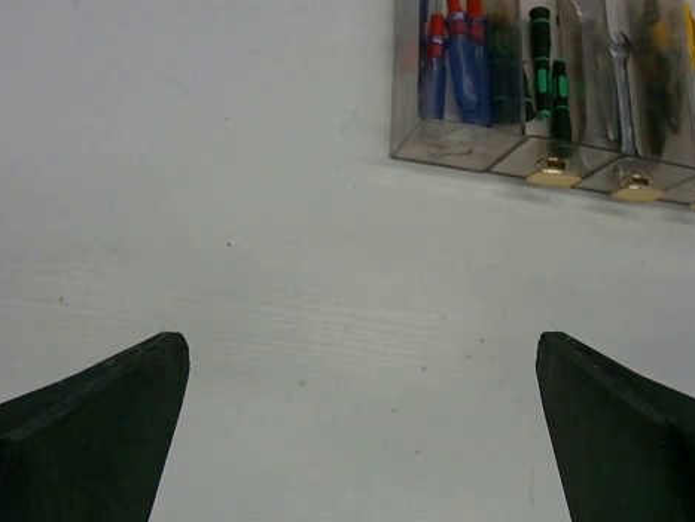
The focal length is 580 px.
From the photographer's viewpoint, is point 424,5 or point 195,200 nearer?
point 195,200

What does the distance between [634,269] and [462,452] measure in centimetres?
21.5

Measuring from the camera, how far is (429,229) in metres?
0.42

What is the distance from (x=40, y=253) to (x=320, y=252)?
0.557 ft

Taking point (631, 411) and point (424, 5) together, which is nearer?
point (631, 411)

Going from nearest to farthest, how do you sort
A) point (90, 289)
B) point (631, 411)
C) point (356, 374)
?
1. point (631, 411)
2. point (90, 289)
3. point (356, 374)

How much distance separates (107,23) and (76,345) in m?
0.21

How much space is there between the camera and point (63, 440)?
0.10 m

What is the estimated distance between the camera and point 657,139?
0.48 m

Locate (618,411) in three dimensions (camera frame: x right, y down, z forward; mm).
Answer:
(46, 25, 95)

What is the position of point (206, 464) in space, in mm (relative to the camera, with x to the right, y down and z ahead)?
(-84, 122, 349)

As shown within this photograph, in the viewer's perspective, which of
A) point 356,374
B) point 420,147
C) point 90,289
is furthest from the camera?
point 420,147

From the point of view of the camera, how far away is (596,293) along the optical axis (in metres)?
0.45

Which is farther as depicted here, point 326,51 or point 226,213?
point 326,51

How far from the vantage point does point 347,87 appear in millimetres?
435

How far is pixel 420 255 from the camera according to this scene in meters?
0.42

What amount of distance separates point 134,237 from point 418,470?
0.777 feet

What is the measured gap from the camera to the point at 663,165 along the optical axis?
415 mm

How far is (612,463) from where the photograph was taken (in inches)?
3.83

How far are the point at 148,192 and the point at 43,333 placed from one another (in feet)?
0.34

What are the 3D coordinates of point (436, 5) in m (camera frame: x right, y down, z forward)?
(0.070, -0.201, 0.458)

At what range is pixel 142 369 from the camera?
0.411 feet

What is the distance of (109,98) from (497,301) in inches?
11.80
